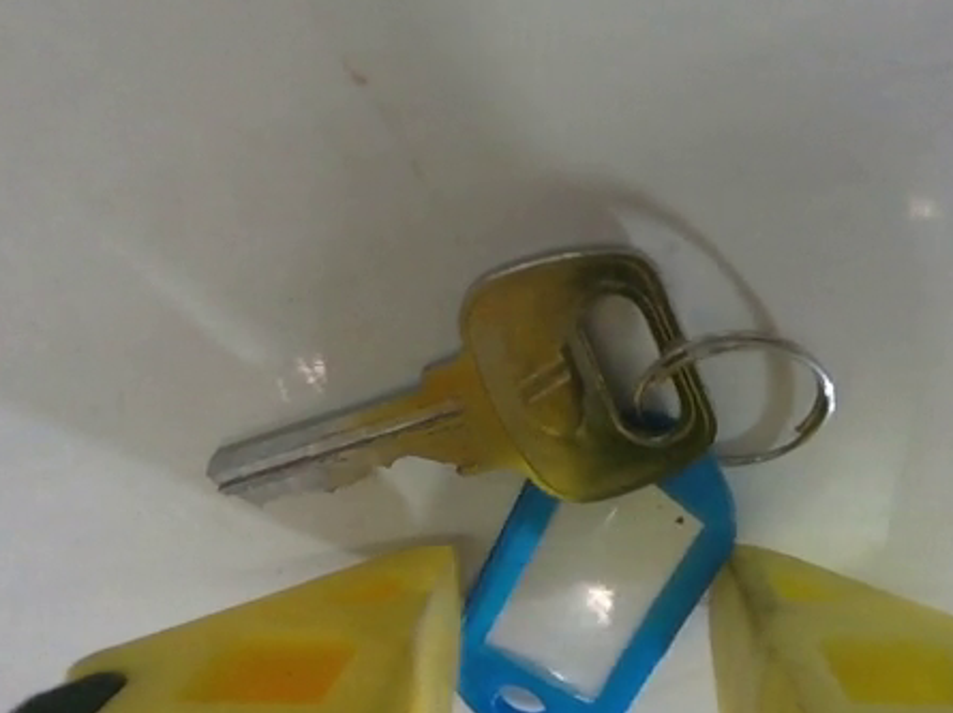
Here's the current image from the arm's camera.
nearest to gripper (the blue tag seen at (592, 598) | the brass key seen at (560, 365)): the blue tag
